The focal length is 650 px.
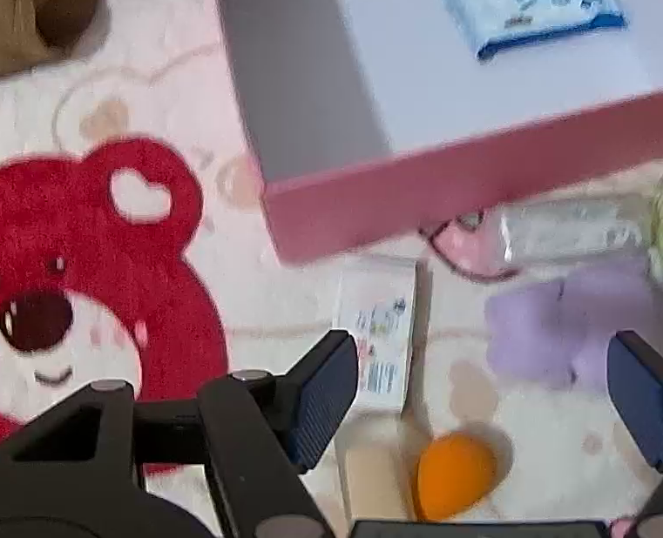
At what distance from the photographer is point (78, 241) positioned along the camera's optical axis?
37.6cm

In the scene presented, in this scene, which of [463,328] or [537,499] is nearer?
[537,499]

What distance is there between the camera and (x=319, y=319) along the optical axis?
0.36 metres

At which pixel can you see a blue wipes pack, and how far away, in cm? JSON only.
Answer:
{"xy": [529, 2], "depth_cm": 40.4}

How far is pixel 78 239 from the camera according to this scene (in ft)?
1.23

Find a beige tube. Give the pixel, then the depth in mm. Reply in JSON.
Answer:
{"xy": [370, 479], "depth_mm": 312}

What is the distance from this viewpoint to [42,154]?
391mm

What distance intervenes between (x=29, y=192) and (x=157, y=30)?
0.462ft

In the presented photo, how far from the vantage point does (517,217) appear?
0.32 meters

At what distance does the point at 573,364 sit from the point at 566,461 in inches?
2.20

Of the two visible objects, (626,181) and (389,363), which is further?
(626,181)

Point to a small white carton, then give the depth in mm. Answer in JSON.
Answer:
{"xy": [381, 331], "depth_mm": 344}

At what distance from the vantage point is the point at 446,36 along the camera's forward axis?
1.356 ft

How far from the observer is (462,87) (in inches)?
15.86

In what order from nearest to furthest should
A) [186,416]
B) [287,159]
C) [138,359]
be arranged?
[186,416]
[138,359]
[287,159]

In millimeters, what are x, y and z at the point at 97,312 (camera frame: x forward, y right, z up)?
(363, -138, -27)

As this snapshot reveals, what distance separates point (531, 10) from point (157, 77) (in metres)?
0.26

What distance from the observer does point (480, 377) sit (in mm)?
350

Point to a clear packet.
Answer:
[571,226]

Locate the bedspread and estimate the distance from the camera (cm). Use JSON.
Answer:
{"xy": [35, 300], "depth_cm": 36.4}

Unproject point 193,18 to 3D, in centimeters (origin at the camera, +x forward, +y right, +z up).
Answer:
(42.3, -10.1, 16.8)

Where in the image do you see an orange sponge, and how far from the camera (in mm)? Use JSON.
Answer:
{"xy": [455, 466], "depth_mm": 310}

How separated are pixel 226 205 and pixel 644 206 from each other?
24.0cm
